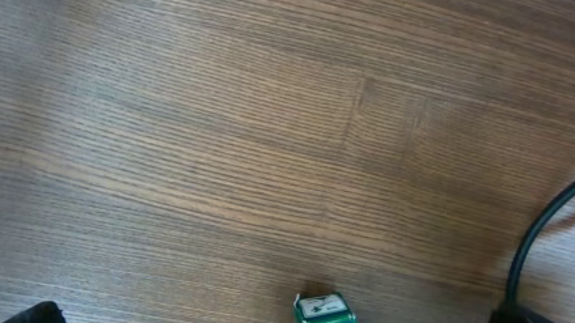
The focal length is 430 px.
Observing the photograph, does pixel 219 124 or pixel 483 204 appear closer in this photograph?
pixel 219 124

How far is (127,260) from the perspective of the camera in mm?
232

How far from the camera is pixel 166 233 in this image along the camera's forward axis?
233mm

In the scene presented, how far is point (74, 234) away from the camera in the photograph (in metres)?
0.227

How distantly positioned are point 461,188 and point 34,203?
24.0 centimetres

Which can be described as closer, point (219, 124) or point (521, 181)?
point (219, 124)

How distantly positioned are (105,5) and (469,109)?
0.208m

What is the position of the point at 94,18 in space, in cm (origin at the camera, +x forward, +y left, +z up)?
(22.0, 10.0, 7.4)

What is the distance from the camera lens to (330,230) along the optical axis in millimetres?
244

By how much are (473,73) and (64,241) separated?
9.72 inches

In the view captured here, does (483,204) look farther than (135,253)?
Yes

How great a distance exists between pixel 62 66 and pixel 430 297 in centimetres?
24.5

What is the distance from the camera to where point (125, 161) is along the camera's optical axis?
0.227 meters

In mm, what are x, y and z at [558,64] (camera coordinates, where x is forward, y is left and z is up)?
(252, -159, 57)

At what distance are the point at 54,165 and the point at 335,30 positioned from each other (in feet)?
0.551

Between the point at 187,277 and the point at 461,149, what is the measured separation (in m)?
0.174

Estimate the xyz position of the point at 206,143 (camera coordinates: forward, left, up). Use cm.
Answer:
(23.2, 4.4, 1.0)

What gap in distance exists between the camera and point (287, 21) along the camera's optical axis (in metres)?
0.232

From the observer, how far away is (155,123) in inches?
8.96

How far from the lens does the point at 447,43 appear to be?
0.797 feet

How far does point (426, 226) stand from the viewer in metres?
0.251
